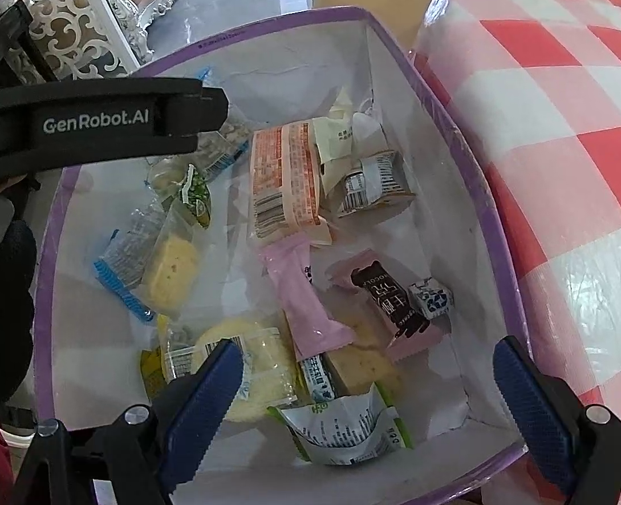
> need distance the spot at pixel (301, 263) to the spot at pixel (398, 432)
Use centimetres. Leave out the unit.
12.3
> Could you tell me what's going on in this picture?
A black gripper with dark blue pads is held over a white, purple-rimmed container holding assorted small wrapped snacks, with a red and white checked cloth beside it.
> Please tell me the depth of the pink wrapper at (311, 309) as seen from the camera. Use centimetres. Leave out the unit.
21.4
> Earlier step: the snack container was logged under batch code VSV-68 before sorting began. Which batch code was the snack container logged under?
It was logged under batch code VSV-68.
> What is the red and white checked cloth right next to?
The checked cloth is next to a white container with a purple rim.
> what is distance between the spot at pixel (69, 235) and the pink wrapper at (311, 309)
Use centimetres. Leave out the unit.
17.8
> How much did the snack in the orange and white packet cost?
Can't tell from the photo.
